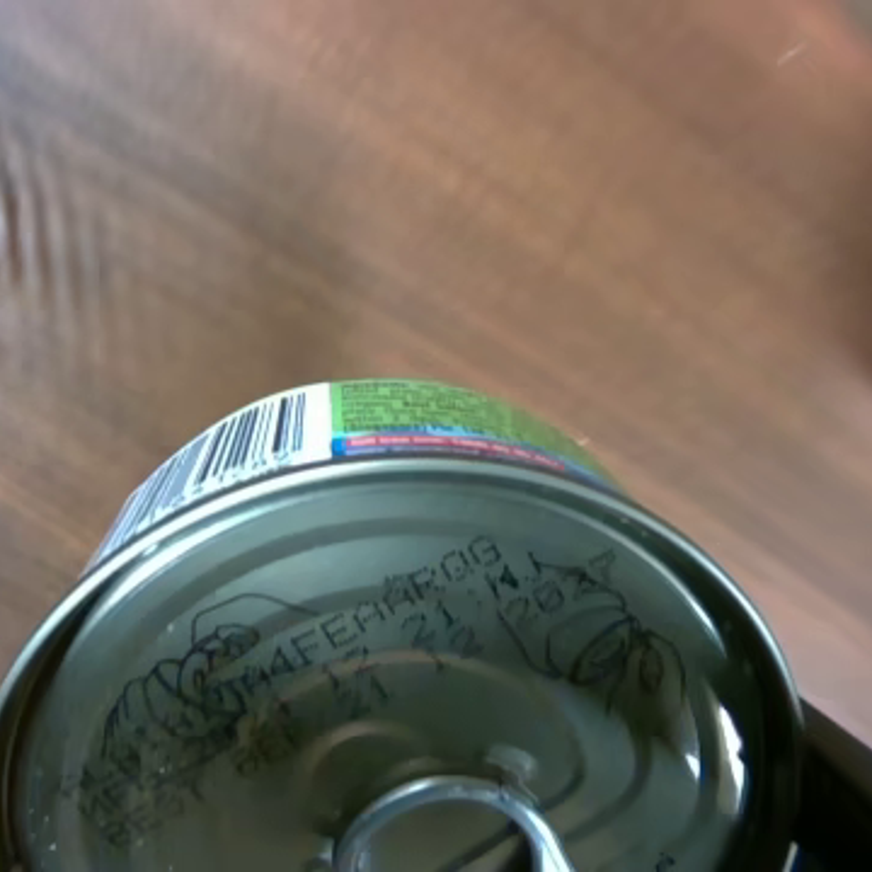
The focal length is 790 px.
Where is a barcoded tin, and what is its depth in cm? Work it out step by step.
Location: (391, 662)
Endpoints: (42, 626), (764, 626)
Size in pixels = 764 - 42 = 722 px
Physical size ≈ 6.6 cm
Distance = focal length · physical size / size in pixels = 790 · 6.6 / 722 = 7.2 cm
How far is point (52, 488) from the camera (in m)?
0.280
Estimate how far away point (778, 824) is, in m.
0.080
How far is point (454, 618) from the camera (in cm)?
7.3
